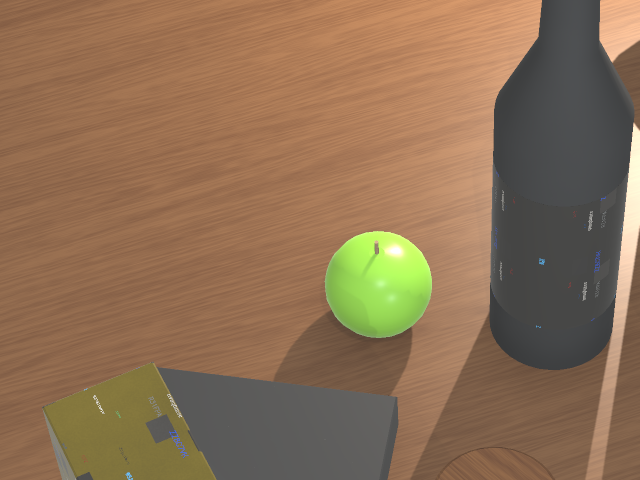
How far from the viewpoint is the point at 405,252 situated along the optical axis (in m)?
1.16

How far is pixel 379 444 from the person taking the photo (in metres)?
1.10

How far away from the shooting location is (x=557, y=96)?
39.82 inches

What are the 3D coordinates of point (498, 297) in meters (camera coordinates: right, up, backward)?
(0.106, -0.034, -1.149)

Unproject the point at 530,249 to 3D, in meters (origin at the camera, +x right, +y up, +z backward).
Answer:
(0.119, -0.005, -1.089)

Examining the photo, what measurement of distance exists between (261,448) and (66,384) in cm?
14.6

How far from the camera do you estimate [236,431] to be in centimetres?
111.5

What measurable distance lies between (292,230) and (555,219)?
0.24 meters

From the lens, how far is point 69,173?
1295 millimetres

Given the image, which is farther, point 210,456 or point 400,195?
point 400,195

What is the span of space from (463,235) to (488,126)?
98mm

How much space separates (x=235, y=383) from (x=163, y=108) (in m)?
0.27

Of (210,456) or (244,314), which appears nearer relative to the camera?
(210,456)

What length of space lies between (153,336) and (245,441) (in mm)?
123

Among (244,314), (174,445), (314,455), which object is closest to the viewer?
(174,445)

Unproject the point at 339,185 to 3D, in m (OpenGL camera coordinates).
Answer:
(0.013, 0.036, -1.275)

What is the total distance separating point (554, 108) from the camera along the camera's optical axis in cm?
101.5

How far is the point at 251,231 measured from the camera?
4.110ft

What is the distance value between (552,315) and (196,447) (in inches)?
14.79

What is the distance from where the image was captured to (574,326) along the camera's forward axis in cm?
113.7

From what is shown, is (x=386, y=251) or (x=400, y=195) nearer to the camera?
(x=386, y=251)

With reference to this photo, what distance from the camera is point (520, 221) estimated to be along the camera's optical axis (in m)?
1.08

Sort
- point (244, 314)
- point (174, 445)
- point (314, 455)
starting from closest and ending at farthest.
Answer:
1. point (174, 445)
2. point (314, 455)
3. point (244, 314)
